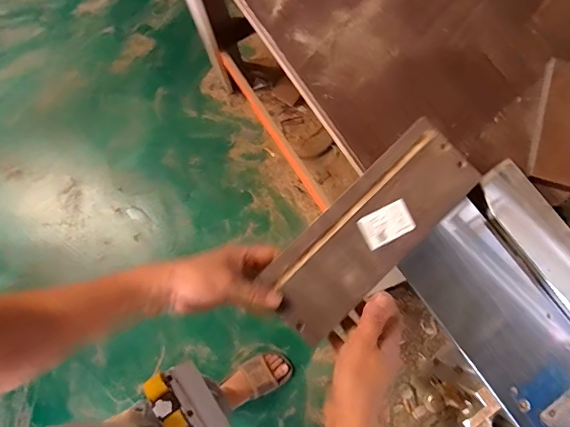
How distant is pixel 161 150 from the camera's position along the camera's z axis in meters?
1.522

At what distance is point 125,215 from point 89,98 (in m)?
0.443

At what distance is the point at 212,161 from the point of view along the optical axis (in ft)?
4.952

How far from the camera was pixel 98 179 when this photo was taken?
59.95 inches

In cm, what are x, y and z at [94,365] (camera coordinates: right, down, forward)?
(-58.6, 47.0, 137.3)

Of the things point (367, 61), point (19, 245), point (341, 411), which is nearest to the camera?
point (341, 411)

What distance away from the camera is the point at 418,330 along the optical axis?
1342mm

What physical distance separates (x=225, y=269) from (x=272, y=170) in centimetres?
101.6

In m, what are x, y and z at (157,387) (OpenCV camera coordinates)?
(-0.155, 0.213, 0.538)

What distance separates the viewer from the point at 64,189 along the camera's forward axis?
4.986 ft

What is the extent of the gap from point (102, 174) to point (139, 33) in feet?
1.843

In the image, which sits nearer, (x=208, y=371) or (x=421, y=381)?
(x=421, y=381)

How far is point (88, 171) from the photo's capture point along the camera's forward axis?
5.004 feet

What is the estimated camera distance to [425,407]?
689mm

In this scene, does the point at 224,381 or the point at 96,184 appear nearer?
the point at 224,381

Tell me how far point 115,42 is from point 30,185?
0.599 m

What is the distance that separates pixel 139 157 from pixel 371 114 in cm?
110.3

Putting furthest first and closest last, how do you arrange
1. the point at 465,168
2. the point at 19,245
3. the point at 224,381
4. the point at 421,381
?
the point at 19,245 > the point at 224,381 > the point at 421,381 > the point at 465,168

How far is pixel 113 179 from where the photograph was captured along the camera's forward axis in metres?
1.520

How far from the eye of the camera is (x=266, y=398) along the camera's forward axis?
132.8 centimetres

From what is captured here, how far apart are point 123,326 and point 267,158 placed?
107.1 cm

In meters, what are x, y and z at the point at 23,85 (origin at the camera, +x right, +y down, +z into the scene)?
(-0.931, -0.457, 1.601)

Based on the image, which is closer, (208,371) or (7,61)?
(208,371)
